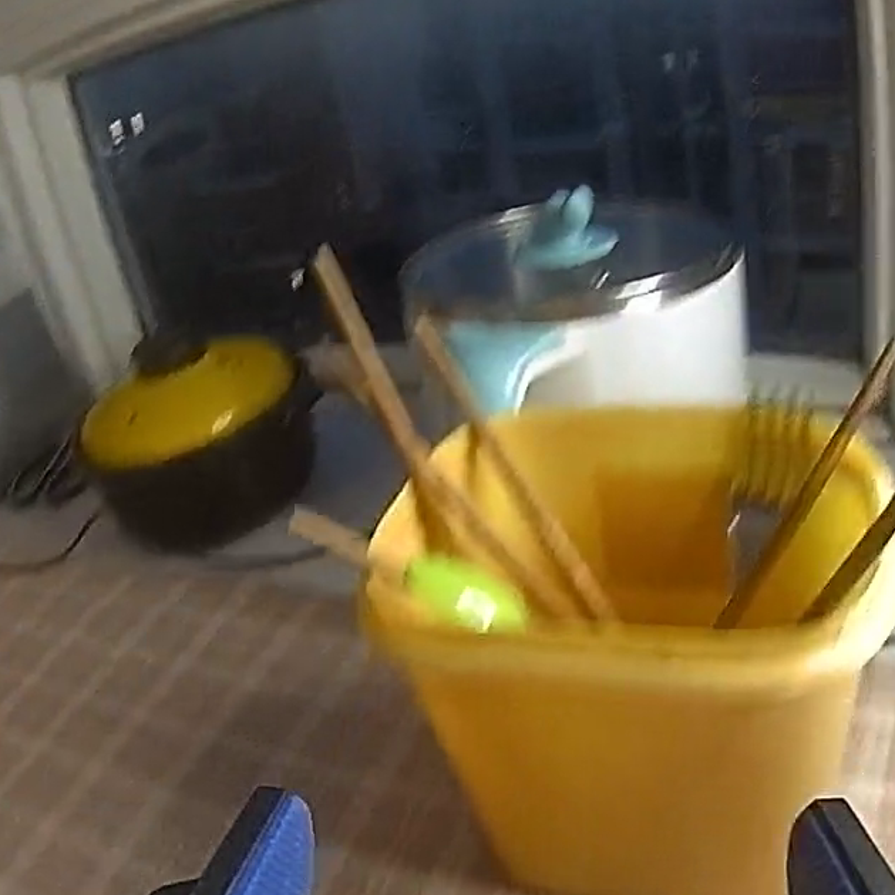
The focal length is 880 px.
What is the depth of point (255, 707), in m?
0.403
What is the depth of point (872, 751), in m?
0.330
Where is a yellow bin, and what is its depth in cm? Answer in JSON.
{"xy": [648, 760], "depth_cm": 22.6}
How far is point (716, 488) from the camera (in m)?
0.291
